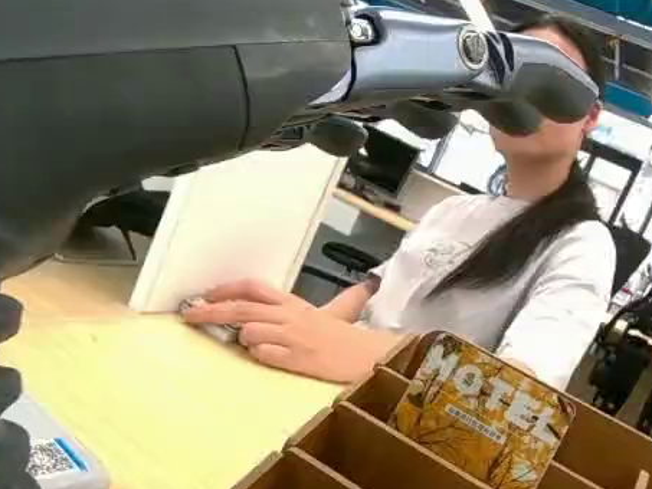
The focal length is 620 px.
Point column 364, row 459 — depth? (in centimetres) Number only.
19.8
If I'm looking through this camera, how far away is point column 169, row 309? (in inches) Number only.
21.3
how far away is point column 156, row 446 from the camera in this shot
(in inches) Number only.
13.6
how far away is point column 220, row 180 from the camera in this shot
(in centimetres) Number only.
51.9
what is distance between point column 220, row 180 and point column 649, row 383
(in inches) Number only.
69.8
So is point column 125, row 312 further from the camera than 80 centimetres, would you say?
No
